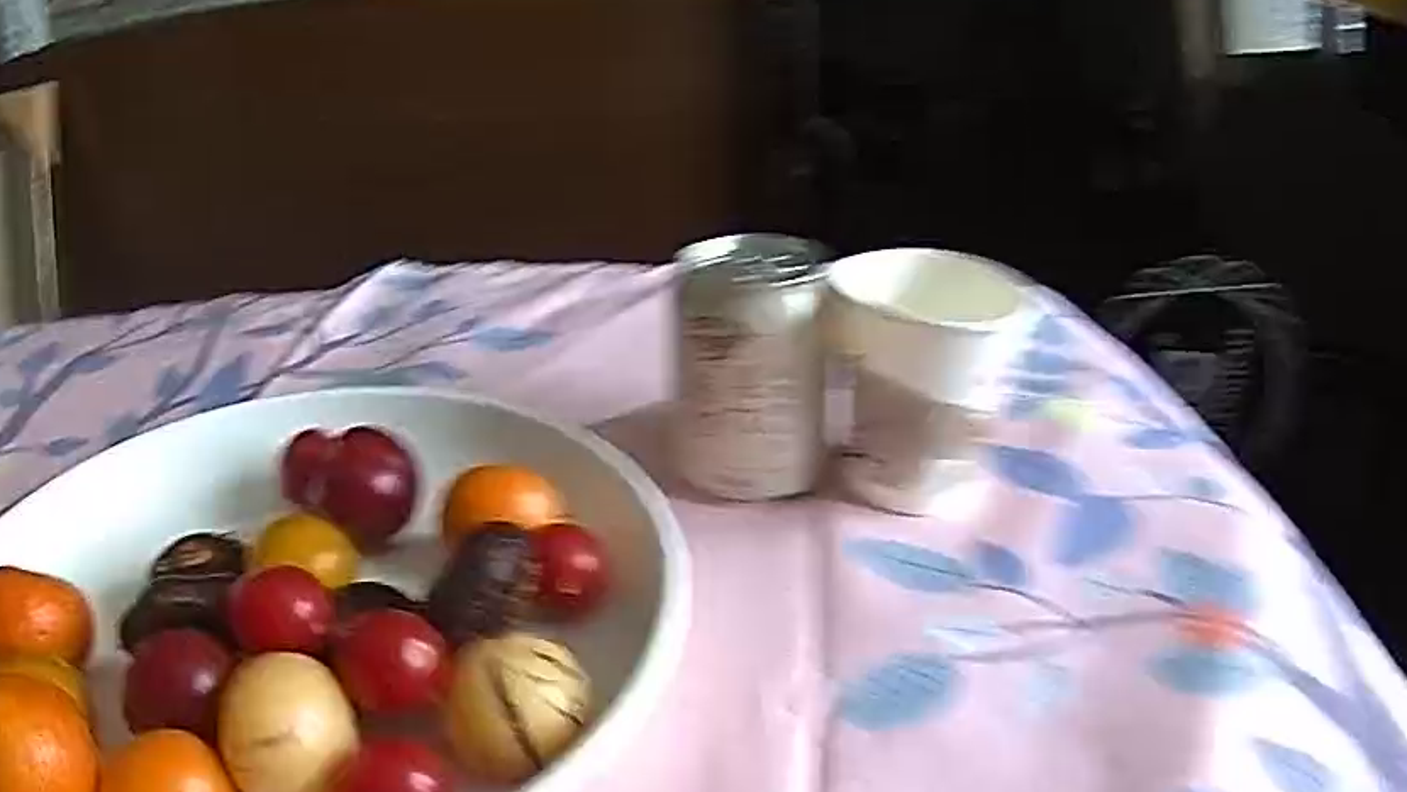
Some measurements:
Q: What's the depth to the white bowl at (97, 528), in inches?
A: 14.5 inches.
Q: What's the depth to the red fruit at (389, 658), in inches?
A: 10.3 inches.
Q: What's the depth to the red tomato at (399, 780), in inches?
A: 9.7 inches.
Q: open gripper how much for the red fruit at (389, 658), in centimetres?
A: 3.0 centimetres.
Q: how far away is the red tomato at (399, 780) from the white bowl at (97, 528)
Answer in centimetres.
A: 20.1 centimetres.
